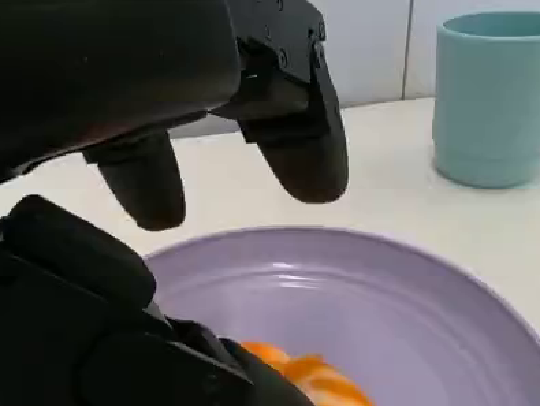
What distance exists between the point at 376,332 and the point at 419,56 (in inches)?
13.08

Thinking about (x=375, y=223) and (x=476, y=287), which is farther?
(x=375, y=223)

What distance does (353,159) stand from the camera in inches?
16.45

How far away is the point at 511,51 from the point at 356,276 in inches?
6.48

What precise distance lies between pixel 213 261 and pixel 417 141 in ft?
0.779

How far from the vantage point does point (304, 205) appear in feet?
1.189

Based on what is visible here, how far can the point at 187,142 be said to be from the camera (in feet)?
1.523

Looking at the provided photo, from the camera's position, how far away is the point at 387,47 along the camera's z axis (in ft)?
1.606

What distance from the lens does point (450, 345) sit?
0.228m

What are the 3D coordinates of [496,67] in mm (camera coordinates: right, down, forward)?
(133, -79, 325)

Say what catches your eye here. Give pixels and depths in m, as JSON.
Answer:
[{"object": "teal mug", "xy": [507, 96], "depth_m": 0.333}, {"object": "lilac plate", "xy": [475, 357], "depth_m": 0.218}]

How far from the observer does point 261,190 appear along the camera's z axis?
384 mm

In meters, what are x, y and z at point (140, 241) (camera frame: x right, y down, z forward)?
(-0.081, 0.024, 0.331)

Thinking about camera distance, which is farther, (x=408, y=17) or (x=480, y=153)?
(x=408, y=17)

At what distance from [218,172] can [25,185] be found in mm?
147

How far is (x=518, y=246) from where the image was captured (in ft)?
1.016

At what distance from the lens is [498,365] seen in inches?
8.27
